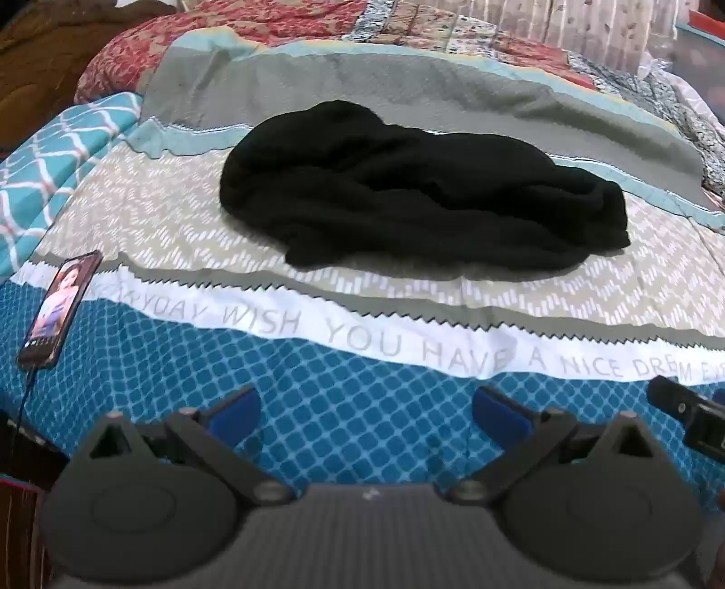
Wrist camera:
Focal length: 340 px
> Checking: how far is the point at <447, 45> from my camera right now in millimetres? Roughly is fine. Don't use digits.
six hundred forty-six millimetres
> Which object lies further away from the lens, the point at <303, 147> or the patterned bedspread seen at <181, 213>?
the patterned bedspread seen at <181, 213>
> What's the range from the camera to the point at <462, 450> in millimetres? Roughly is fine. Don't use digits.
one hundred eighty-four millimetres
